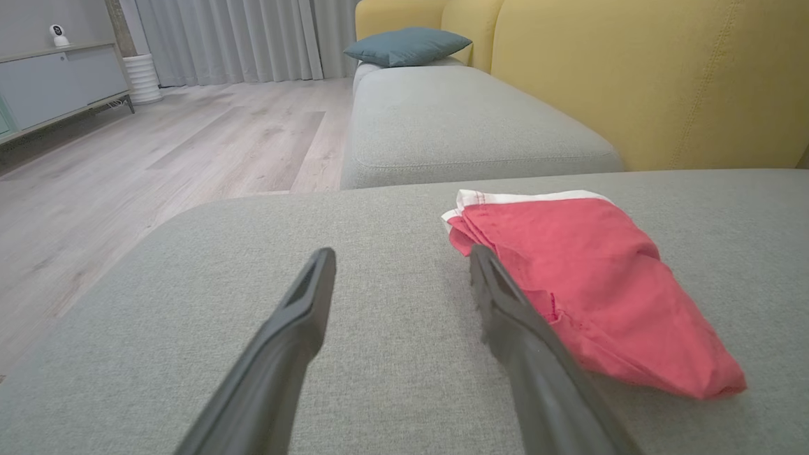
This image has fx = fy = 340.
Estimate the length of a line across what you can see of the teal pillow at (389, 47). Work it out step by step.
Physical size ≈ 65.7 cm
Endpoints: (344, 51), (471, 42)
Size in the image = √((471 − 344)² + (51 − 42)²) = 127 px
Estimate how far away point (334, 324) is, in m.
0.254
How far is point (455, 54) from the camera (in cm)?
184.1
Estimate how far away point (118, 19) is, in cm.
251.8
